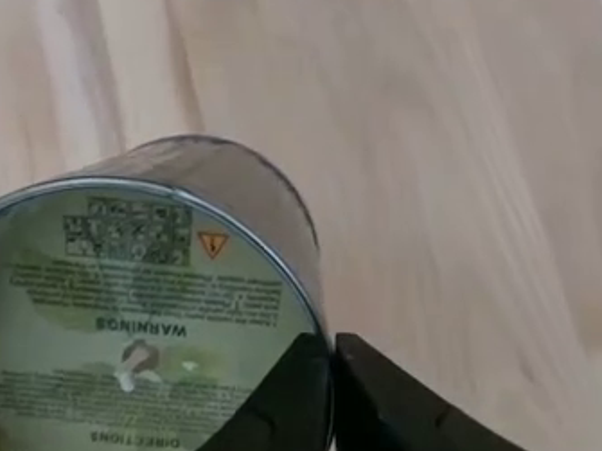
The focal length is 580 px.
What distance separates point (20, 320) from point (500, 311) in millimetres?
194

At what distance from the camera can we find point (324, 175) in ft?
0.932

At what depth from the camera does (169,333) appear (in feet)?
0.407

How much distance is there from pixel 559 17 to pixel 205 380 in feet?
0.718

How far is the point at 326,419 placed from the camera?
2.93 inches

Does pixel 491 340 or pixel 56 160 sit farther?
pixel 56 160

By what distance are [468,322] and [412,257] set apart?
3.7 cm

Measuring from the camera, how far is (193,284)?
0.399ft

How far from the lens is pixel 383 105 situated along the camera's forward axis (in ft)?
0.911

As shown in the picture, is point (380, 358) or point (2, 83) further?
point (2, 83)

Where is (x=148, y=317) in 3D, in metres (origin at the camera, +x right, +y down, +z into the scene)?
(-0.033, 0.020, 0.123)

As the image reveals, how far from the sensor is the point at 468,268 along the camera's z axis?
0.841 ft

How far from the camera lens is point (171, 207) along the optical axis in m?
0.118

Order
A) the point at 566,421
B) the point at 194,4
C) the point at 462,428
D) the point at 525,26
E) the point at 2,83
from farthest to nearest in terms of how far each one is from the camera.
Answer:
the point at 2,83 → the point at 194,4 → the point at 525,26 → the point at 566,421 → the point at 462,428

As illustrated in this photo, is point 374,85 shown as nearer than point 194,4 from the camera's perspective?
Yes

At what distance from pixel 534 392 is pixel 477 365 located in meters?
0.025

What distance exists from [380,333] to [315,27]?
15.3 centimetres

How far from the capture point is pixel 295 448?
0.203 feet

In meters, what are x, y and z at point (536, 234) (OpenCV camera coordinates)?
(0.098, 0.004, 0.248)

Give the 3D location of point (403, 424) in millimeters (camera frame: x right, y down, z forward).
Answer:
(12, 23, 67)

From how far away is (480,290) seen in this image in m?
0.254

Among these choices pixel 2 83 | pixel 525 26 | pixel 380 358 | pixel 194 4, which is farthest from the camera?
pixel 2 83

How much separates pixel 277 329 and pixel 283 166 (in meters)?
0.178
